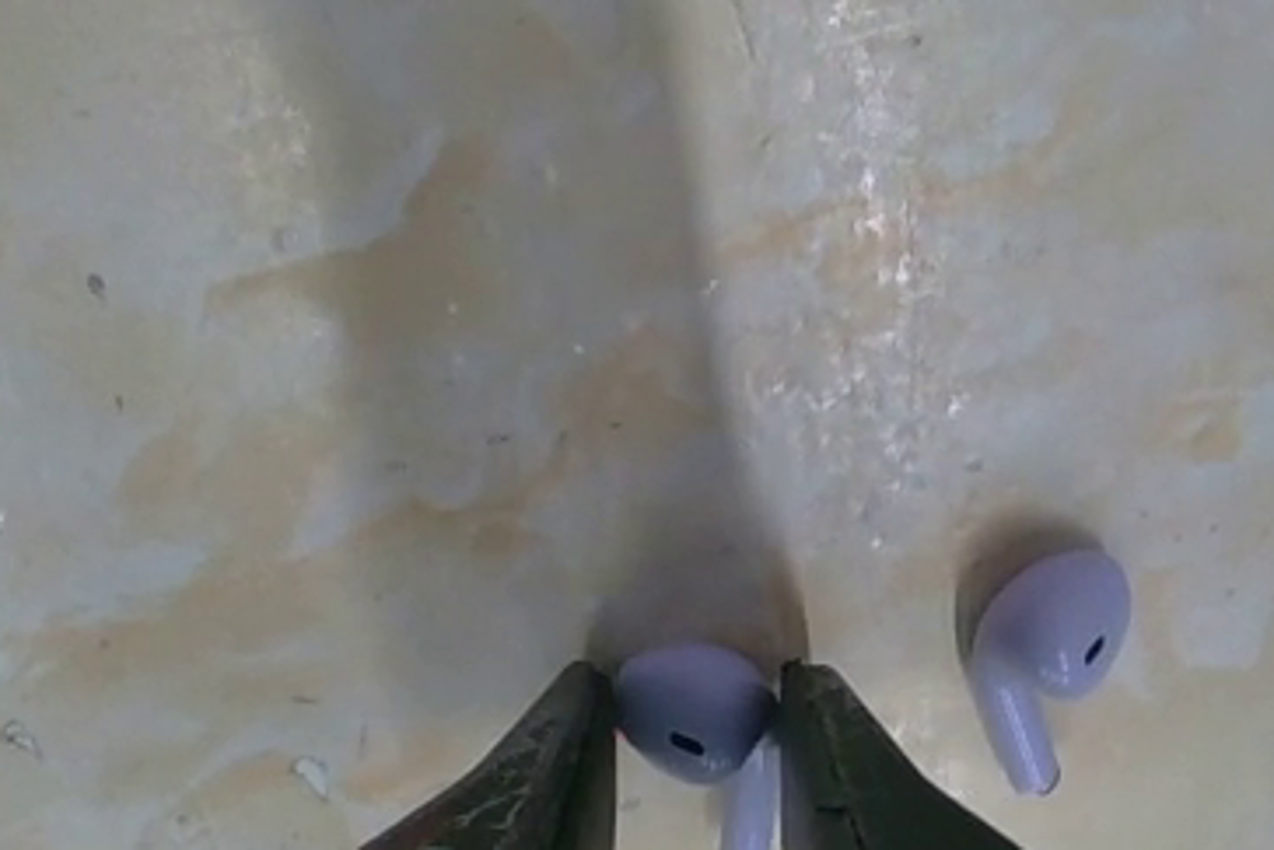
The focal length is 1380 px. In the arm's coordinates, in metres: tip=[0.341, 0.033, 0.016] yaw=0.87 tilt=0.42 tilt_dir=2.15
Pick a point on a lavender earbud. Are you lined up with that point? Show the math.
Lavender earbud: at (1055, 627)
Where the gripper would land: (703, 686)
Gap right in the image ~ 0.036 m
Gap up in the image ~ 0.010 m
Image right, in the arm's axes = (cos(yaw), sin(yaw)) = (cos(0.87), sin(0.87)) = (0.645, 0.764)
Image up, in the arm's axes = (-sin(yaw), cos(yaw)) = (-0.764, 0.645)
Move = gap right * image right + gap up * image up = 0.036 * (0.645, 0.764) + 0.010 * (-0.764, 0.645) = (0.016, 0.034) m
Target = tip + move = (0.341, 0.033) + (0.016, 0.034) = (0.357, 0.067) m
Length of the move = sqrt(0.016**2 + 0.034**2) = 0.038 m
Lined up (within 0.02 m)? 0.038 >= 0.02, so no
